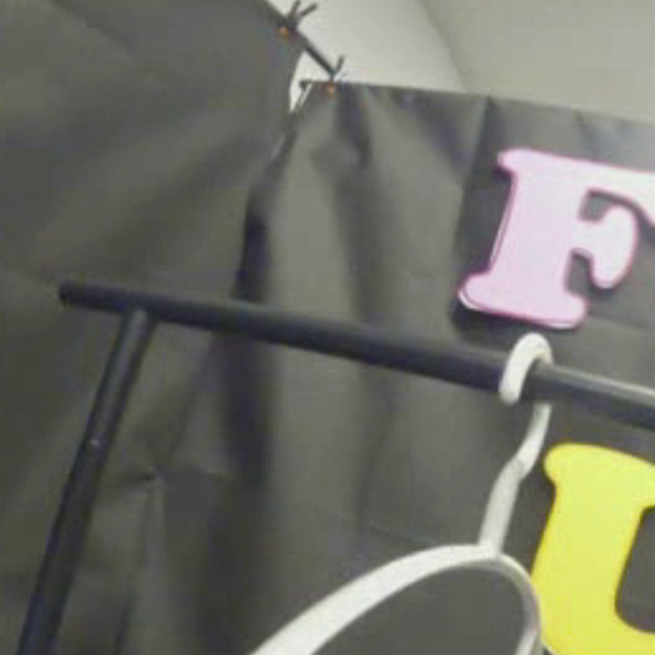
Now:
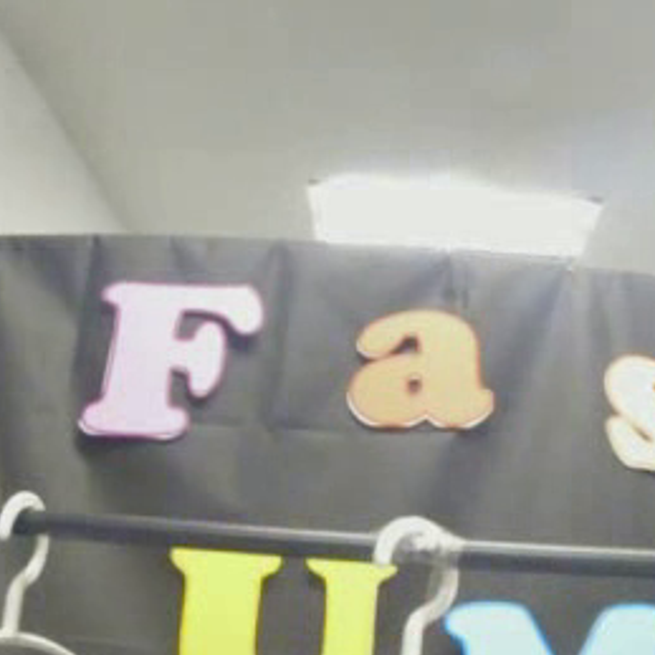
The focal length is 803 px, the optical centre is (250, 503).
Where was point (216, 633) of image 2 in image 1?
[579, 564]
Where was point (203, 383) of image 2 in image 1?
[608, 273]
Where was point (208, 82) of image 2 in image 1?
out of view
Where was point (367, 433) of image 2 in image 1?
out of view
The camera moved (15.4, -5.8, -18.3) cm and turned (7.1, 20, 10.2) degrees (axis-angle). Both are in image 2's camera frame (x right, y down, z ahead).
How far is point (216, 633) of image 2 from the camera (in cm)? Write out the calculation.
Match in image 1: (579, 564)
Lens distortion: too large to triangulate
Depth by eye: about 124.6 cm
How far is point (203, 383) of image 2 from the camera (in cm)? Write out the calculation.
Match in image 1: (608, 273)
Lens distortion: too large to triangulate
Depth by eye: about 138.8 cm
